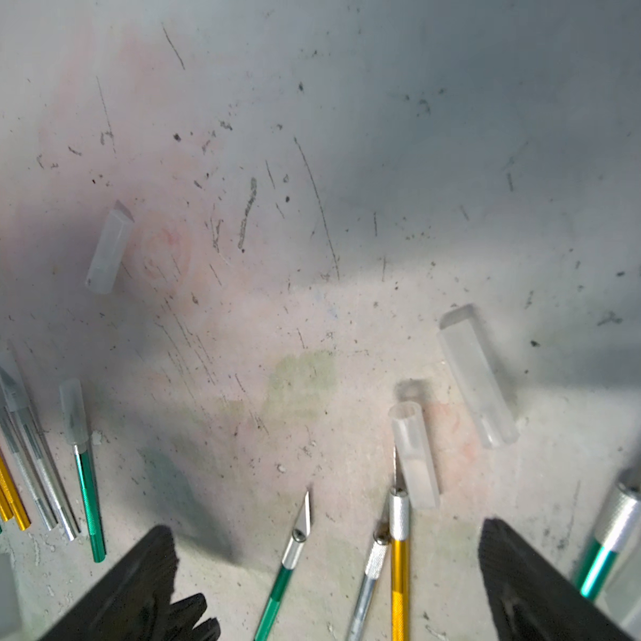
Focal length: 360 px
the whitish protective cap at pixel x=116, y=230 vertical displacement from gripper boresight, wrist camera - up 49 millimeters
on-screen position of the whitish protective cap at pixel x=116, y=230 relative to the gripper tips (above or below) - above
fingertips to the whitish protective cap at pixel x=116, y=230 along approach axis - 125 millimeters
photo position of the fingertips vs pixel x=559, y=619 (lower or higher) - higher
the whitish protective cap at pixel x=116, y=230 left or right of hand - left
